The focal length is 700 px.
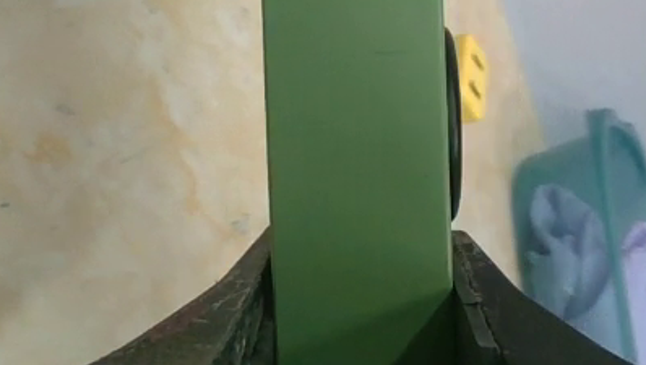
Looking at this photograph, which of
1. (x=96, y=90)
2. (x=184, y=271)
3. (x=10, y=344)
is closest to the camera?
(x=10, y=344)

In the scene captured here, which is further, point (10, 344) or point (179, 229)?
point (179, 229)

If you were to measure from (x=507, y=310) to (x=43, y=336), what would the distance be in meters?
0.158

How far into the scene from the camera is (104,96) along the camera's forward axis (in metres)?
0.242

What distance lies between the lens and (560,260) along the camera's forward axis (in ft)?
1.804

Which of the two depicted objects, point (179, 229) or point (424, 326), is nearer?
point (424, 326)

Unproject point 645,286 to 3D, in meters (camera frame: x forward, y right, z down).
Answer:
(0.572, 0.272, 0.088)

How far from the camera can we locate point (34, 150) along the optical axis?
0.714 ft

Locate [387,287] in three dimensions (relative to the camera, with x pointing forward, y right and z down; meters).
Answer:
(0.114, 0.011, 0.017)

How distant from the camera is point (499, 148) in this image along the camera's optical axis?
566 mm

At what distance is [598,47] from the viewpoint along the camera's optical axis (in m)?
0.649

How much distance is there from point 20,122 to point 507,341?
0.174 metres

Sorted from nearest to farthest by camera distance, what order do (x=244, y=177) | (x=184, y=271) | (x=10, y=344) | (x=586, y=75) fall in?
(x=10, y=344), (x=184, y=271), (x=244, y=177), (x=586, y=75)

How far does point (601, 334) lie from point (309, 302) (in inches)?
18.89

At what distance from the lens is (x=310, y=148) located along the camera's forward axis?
0.378 ft

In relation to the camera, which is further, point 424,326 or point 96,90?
point 96,90

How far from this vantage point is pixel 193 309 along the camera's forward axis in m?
0.101

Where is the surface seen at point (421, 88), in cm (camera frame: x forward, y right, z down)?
(11.2, 1.6, -1.5)

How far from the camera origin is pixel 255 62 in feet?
1.028

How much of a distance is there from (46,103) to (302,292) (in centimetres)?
14.2

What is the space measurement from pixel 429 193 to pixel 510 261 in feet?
1.499

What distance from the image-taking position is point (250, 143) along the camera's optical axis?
302 millimetres
